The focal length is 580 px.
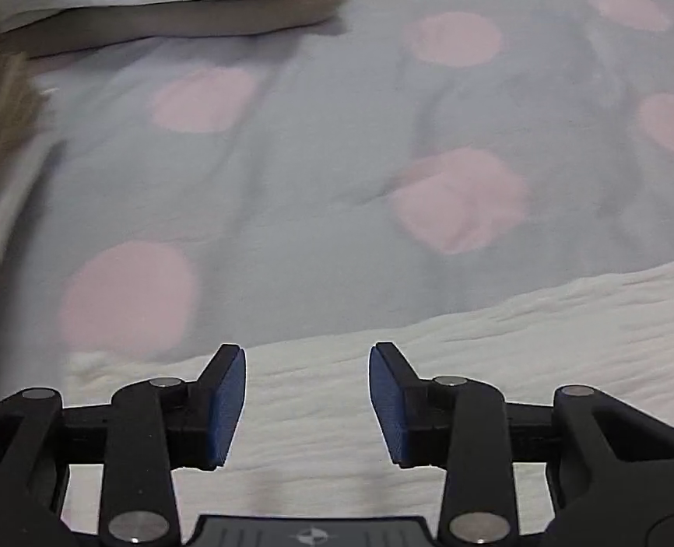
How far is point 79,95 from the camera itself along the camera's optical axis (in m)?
0.368

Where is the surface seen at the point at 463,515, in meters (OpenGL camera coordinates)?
(0.016, -0.031, -0.067)

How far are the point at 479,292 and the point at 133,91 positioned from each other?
0.263 meters

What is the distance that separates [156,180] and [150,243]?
0.045 metres

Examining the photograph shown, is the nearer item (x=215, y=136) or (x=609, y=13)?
(x=215, y=136)

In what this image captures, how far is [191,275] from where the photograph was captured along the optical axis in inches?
11.38

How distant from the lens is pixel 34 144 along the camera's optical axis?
29.5 centimetres

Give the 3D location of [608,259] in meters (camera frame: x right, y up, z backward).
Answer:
(0.145, 0.005, -0.286)

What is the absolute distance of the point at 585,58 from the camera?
1.242ft

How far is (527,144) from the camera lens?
332 mm

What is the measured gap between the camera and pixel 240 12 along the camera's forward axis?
1.225 feet

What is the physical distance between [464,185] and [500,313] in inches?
3.20

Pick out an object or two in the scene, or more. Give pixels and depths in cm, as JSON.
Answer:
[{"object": "spotted bedspread", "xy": [463, 12], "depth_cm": 41.0}, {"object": "white garment", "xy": [658, 323], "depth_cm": 25.8}]

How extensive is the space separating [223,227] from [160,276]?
1.70 inches

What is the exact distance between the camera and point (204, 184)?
12.65 inches

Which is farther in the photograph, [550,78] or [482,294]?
[550,78]

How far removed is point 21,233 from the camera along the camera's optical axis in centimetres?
30.6

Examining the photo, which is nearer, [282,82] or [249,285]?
[249,285]
